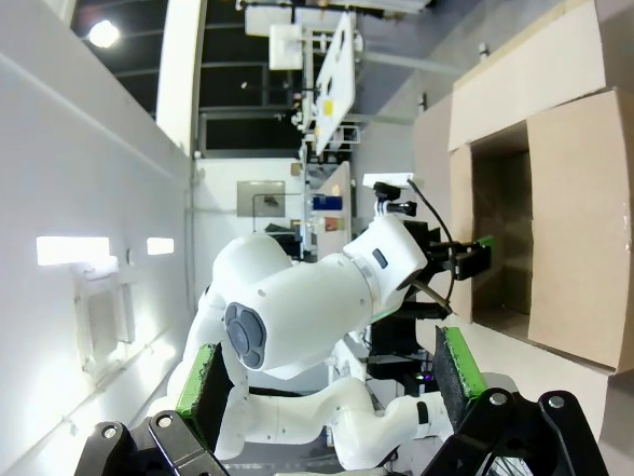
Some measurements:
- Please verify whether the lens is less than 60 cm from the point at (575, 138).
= yes
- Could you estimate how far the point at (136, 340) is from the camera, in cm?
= 309.6
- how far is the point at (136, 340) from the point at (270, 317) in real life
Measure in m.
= 3.261
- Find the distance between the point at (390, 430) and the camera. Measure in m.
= 0.781
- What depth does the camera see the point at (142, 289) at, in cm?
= 342.2
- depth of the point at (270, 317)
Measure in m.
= 0.335
